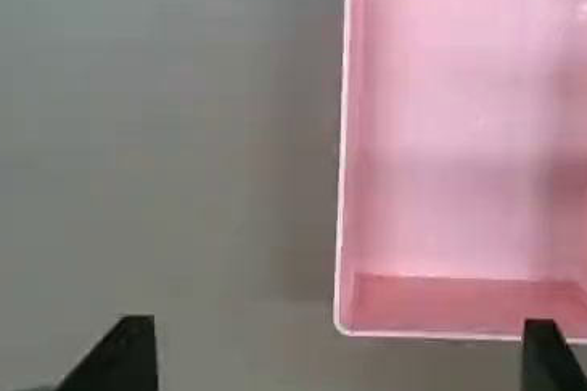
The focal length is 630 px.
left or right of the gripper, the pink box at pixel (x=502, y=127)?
right
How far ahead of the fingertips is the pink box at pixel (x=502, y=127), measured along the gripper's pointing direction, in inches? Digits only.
16.6
